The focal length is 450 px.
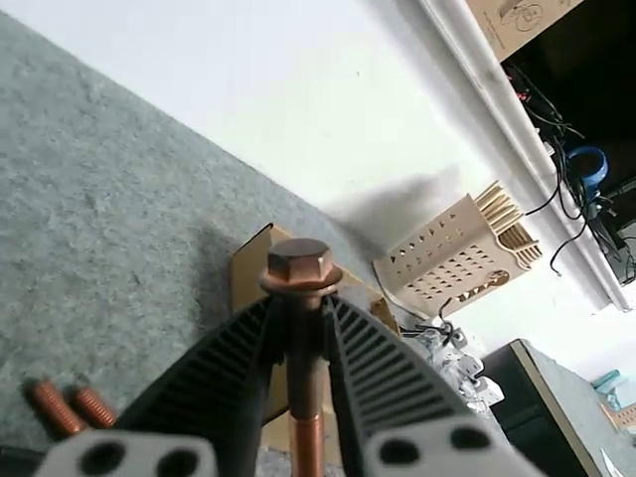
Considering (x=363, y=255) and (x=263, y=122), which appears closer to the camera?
(x=263, y=122)

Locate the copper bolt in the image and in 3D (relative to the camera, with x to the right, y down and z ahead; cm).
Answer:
(297, 274), at (-0.5, 0.9, 11.0)

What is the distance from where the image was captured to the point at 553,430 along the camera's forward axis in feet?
3.605

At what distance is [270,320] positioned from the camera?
4.27 inches

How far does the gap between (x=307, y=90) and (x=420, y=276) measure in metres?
0.269

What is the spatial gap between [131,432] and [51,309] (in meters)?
0.167

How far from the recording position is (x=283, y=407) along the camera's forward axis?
0.238 metres

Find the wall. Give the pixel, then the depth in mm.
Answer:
(247,80), 428 mm

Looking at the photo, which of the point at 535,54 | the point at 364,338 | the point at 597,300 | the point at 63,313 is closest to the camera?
the point at 364,338

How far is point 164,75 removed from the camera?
39.8 centimetres

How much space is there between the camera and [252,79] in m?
0.429

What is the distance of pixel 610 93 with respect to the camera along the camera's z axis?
2.519 feet

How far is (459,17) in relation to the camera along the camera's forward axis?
42.5cm

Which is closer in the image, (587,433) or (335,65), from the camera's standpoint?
(335,65)

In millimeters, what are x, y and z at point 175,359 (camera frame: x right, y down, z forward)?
(-81, 68, 254)

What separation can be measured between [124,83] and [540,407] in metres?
1.182

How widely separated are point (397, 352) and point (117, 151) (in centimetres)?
29.9

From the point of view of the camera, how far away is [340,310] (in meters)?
0.112

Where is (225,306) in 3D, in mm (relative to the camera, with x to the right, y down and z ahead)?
(-66, 48, 317)
